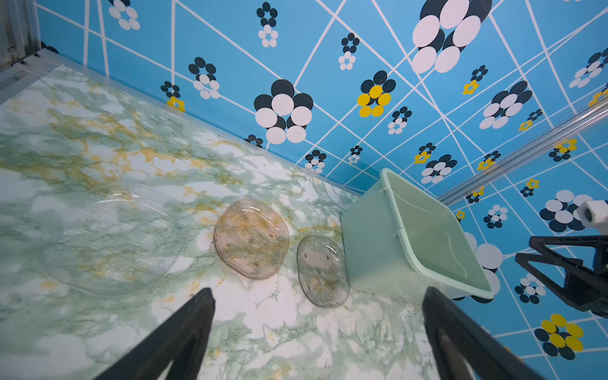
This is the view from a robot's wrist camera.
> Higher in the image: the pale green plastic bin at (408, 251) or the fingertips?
The pale green plastic bin at (408, 251).
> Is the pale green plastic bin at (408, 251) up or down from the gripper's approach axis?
Down.
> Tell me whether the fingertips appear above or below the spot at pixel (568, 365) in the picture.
Above.
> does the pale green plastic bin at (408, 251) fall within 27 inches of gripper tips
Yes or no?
Yes.
